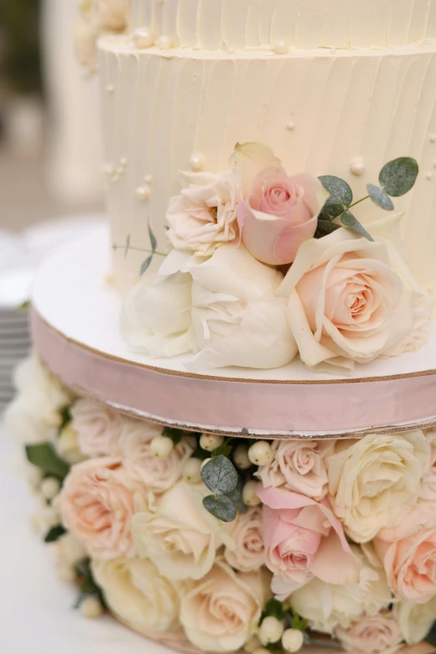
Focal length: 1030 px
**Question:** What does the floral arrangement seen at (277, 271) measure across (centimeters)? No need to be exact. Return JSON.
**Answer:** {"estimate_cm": 13}

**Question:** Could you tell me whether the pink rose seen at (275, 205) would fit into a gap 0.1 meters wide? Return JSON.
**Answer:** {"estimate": true}

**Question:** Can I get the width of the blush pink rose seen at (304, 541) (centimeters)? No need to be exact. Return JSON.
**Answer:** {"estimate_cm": 4}

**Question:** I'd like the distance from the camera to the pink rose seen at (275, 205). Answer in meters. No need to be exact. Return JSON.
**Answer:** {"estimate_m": 0.49}

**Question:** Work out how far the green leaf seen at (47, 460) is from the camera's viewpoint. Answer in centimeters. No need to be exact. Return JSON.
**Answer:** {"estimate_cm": 63}

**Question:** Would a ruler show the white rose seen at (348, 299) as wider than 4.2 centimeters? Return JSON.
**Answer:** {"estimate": true}

